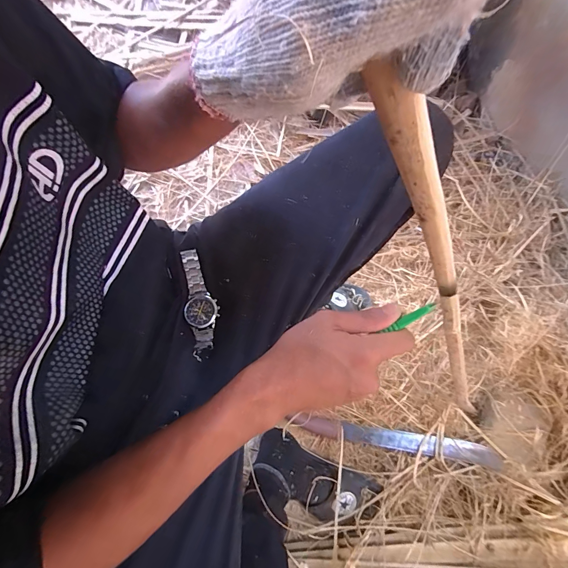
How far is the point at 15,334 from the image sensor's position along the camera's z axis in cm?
22.6

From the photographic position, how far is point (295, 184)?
0.378 metres

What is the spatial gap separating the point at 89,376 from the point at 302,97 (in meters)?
0.286

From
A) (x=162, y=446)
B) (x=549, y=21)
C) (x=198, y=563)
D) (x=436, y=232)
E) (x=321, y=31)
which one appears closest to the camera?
(x=321, y=31)

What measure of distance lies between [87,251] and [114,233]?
0.119 feet

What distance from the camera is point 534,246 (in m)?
0.775

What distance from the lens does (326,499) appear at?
0.568 metres

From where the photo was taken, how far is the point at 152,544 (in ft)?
1.073

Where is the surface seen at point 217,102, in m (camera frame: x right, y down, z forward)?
(-0.036, -0.098, 0.185)

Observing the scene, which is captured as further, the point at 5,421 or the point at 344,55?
the point at 5,421

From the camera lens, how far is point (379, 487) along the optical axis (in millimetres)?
604

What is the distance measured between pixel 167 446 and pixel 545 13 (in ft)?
3.549

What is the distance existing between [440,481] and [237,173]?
80.0 cm

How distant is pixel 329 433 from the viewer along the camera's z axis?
64.5 centimetres

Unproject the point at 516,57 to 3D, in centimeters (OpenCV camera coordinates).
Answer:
(55.8, -54.2, 83.3)

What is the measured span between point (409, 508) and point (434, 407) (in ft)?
0.606

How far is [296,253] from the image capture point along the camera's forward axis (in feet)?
1.205

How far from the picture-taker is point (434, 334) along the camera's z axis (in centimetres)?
72.2

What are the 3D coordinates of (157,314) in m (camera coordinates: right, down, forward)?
(-0.141, 0.034, 0.367)

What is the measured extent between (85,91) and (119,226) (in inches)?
4.66

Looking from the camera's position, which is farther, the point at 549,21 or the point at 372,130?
the point at 549,21

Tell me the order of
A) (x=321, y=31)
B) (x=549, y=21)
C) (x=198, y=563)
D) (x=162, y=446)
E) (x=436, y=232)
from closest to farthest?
1. (x=321, y=31)
2. (x=436, y=232)
3. (x=162, y=446)
4. (x=198, y=563)
5. (x=549, y=21)
